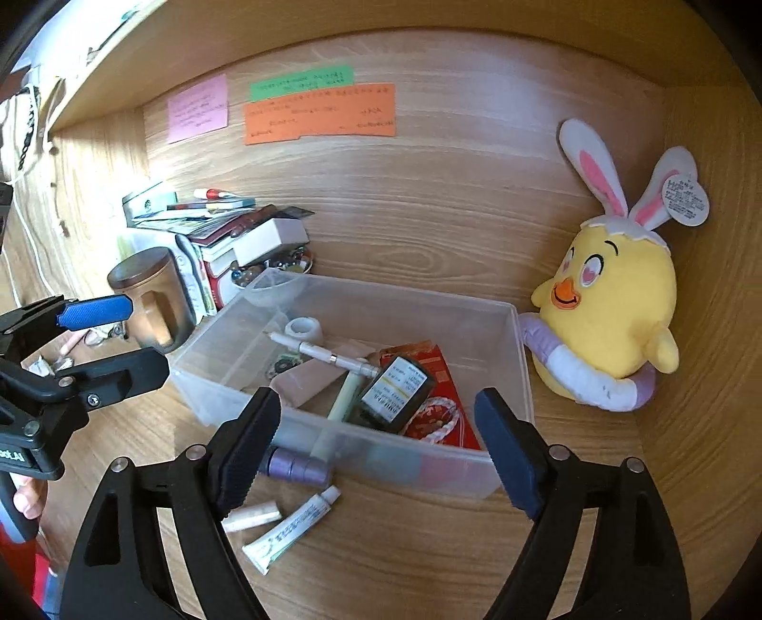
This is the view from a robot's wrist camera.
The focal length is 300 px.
**real length of the white label near <400, 379>?
(a) 1.1in
(b) 1.7in**
b

